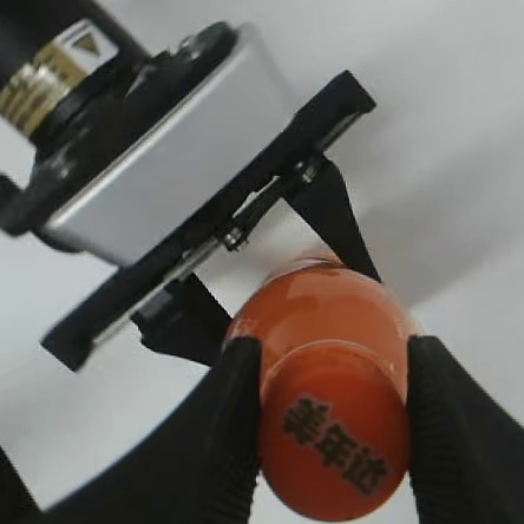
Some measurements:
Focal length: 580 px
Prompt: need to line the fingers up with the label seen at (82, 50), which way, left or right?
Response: Hmm, left.

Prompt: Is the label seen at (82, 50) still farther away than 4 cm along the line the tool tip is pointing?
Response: yes

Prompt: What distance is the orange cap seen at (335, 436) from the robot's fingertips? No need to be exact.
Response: roughly 2 cm

